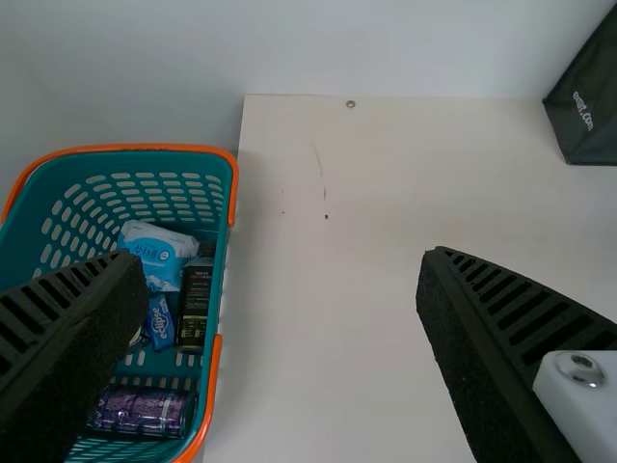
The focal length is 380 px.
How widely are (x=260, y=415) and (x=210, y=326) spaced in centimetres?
11.2

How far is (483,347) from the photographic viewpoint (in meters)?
0.077

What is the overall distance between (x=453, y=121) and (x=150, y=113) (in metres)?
0.503

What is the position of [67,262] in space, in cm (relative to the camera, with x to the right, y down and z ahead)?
(-33.1, 5.1, 51.0)

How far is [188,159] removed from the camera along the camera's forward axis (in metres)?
0.511

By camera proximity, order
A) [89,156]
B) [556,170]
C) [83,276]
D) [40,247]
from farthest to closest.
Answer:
[556,170] → [89,156] → [40,247] → [83,276]

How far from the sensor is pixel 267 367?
0.416 metres

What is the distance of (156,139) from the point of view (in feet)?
2.307

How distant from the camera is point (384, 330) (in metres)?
0.435

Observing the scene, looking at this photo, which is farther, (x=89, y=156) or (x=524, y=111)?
(x=524, y=111)

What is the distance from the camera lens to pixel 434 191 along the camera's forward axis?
20.53 inches

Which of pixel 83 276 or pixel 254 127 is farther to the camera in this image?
pixel 254 127

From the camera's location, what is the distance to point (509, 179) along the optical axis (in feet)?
1.737

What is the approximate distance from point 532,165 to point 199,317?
520mm

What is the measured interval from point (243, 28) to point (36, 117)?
14.57 inches

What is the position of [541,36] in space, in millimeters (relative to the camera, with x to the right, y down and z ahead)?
(318, -258, 508)

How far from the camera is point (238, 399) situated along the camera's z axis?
0.401m

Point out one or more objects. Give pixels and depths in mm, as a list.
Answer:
- basket [230, 207]: 434 mm
- dark bottle [196, 304]: 521 mm
- purple can [145, 411]: 467 mm
